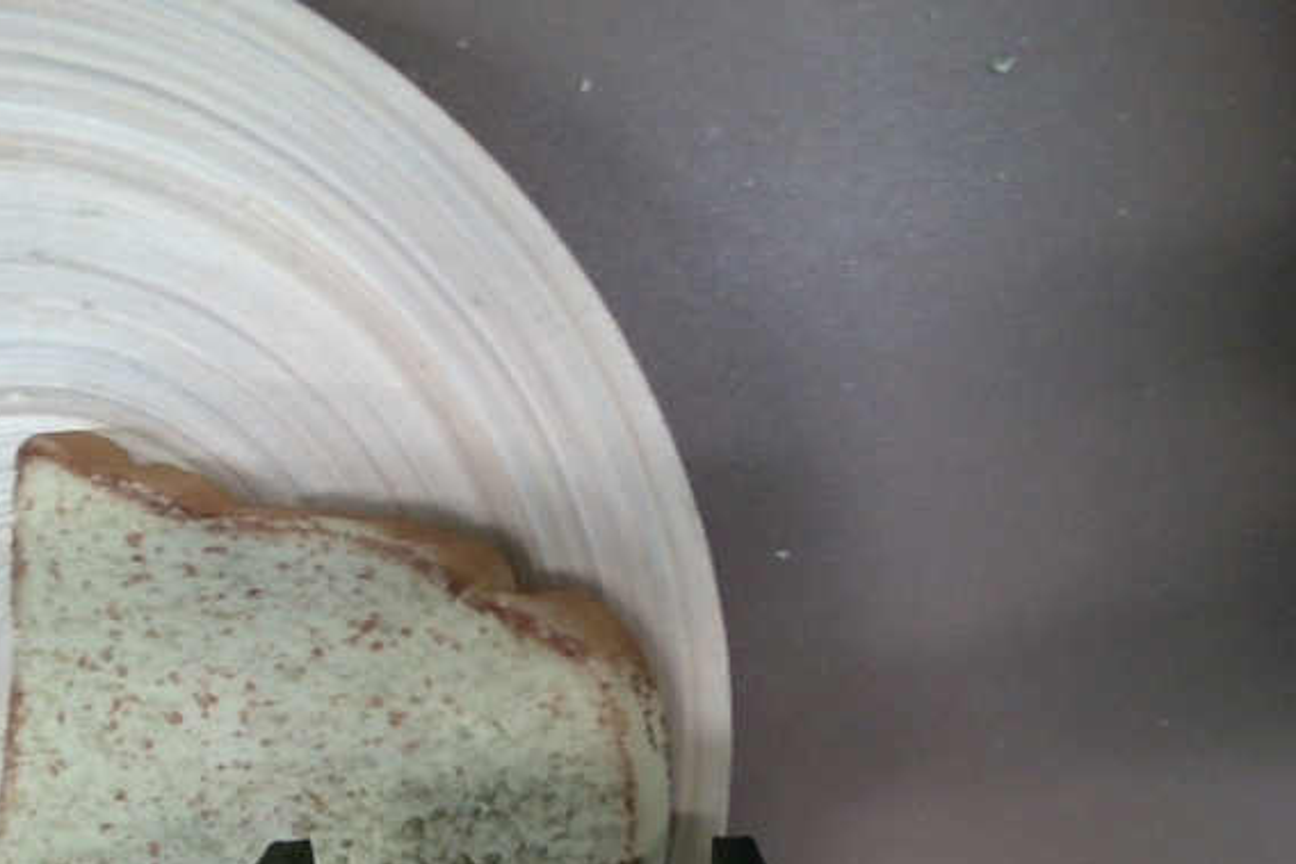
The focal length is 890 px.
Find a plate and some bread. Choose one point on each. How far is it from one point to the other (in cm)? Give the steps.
Plate: pixel (179, 272), depth ≈ 17.1 cm
Bread: pixel (293, 707), depth ≈ 17.0 cm
Difference across the image ≈ 8.8 cm
Depth difference = 17.1 − 17.0 = 0.1 cm
Total distance = √(difference across the image² + depth difference²) = √(8.8² + 0.1²) = 8.8 cm
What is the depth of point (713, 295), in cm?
18.3
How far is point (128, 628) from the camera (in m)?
0.171
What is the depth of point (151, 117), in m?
0.158
